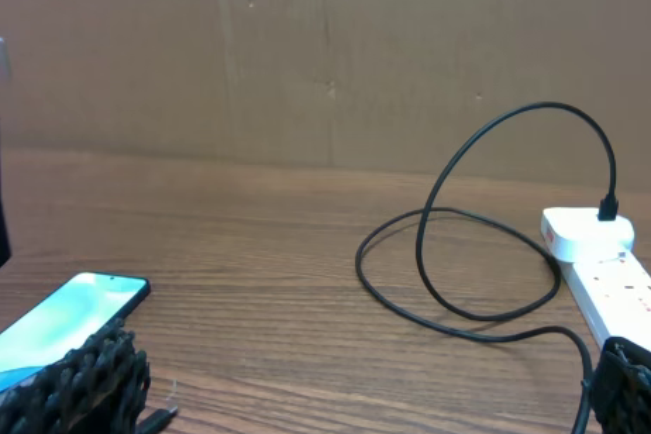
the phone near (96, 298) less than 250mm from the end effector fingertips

No

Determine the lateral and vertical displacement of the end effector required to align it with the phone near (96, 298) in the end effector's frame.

Left by 237mm, down by 169mm

